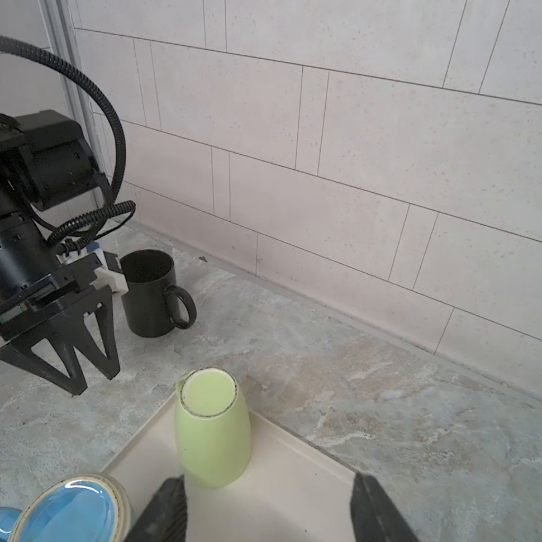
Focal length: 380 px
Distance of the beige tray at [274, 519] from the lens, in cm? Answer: 39.2 centimeters from the camera.
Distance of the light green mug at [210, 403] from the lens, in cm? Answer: 37.8 centimeters from the camera.
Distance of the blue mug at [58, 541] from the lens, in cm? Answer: 26.8 centimeters from the camera.
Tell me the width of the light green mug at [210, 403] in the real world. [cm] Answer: Something like 7.6 centimeters.
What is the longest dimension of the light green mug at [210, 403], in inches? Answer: It comes to about 4.9 inches.
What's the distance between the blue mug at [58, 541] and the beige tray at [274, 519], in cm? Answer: It's about 20.8 centimeters.
